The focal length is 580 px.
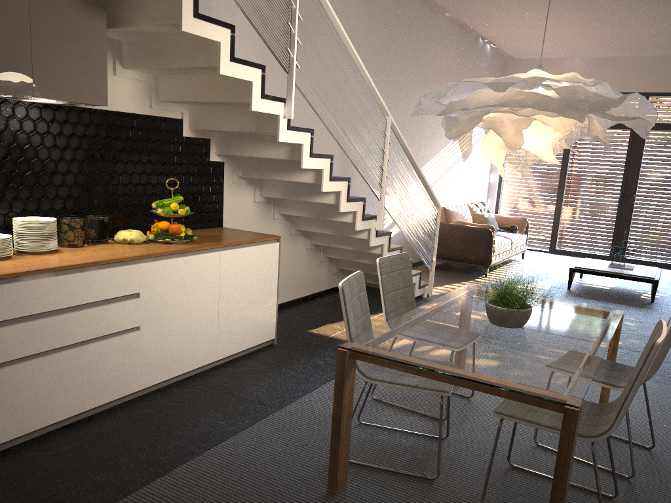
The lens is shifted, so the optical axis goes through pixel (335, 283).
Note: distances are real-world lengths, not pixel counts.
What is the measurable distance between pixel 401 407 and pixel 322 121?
81.6 inches

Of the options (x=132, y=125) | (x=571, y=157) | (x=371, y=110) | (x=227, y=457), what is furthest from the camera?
(x=571, y=157)

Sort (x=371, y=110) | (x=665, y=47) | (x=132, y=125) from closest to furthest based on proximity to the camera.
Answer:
(x=132, y=125), (x=371, y=110), (x=665, y=47)

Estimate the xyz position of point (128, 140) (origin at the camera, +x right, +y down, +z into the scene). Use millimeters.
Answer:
(-1382, -953, 3866)

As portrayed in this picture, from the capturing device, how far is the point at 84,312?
122 inches

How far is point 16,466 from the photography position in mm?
2726

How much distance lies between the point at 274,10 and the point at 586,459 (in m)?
3.15

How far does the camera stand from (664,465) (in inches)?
123

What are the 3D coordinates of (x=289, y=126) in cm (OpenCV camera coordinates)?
(-31, -105, 390)

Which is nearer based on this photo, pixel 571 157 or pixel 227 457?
pixel 227 457

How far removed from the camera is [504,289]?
3056 millimetres

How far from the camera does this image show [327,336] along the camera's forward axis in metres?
5.01

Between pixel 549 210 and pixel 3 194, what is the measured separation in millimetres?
9715

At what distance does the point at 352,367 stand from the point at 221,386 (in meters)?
1.49

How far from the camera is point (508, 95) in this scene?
2.57 meters

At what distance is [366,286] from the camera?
7060 millimetres

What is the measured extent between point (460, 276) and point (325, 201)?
3.78 metres

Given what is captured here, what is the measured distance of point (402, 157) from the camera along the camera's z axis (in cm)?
541

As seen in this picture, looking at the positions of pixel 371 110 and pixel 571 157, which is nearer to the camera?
pixel 371 110

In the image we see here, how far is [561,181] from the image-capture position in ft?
35.0

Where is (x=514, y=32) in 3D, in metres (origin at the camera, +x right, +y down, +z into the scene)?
(2.57, -3.60, 8.31)

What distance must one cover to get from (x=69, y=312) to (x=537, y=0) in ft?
20.4

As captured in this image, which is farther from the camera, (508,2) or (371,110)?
(508,2)
